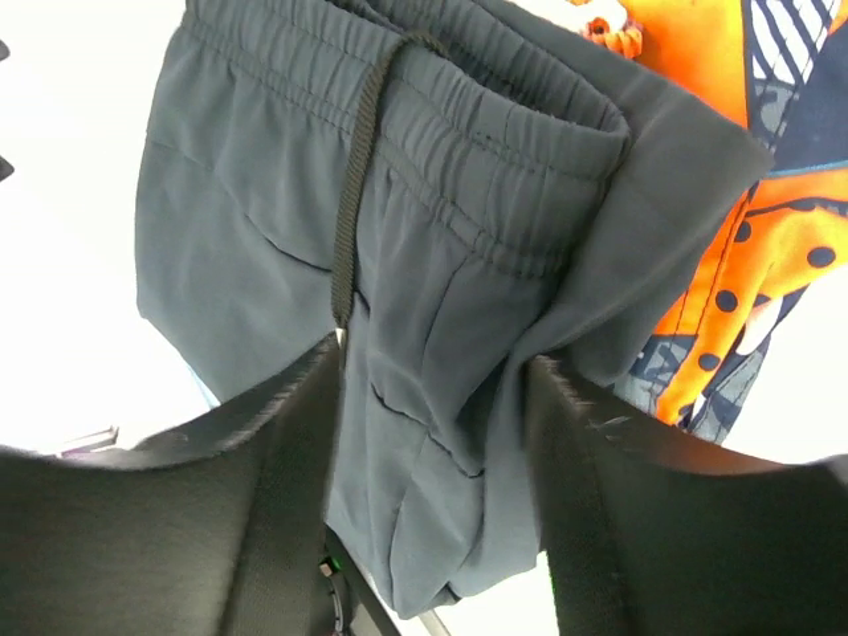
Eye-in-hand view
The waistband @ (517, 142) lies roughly 67 millimeters from the fingertips.
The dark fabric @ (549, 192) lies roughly 60 millimeters from the fingertips.
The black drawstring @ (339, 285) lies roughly 65 millimeters from the fingertips.
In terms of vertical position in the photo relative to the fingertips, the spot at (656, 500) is further down.
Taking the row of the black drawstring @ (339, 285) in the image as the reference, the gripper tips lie below it.
